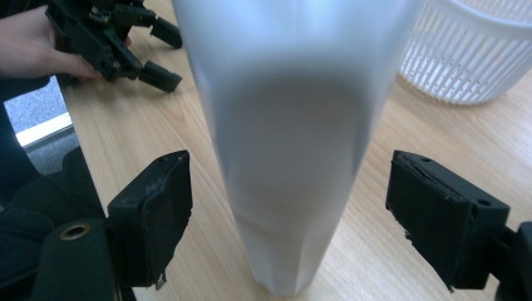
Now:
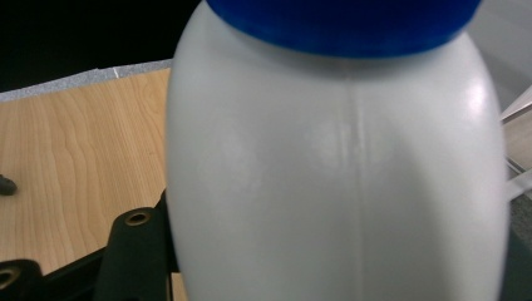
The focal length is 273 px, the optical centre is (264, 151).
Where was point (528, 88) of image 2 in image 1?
out of view
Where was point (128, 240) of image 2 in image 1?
on the gripper
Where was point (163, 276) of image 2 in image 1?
on the gripper
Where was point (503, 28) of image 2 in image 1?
out of view
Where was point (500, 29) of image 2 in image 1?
out of view
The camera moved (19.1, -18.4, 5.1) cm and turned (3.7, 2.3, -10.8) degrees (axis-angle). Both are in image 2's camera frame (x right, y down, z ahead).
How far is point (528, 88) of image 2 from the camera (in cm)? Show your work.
In image 1: out of view, so can't triangulate
Estimated depth ≈ 113.0 cm
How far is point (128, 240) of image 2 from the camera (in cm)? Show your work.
In image 1: it moves with the camera, so can't triangulate
Estimated depth ≈ 6.4 cm
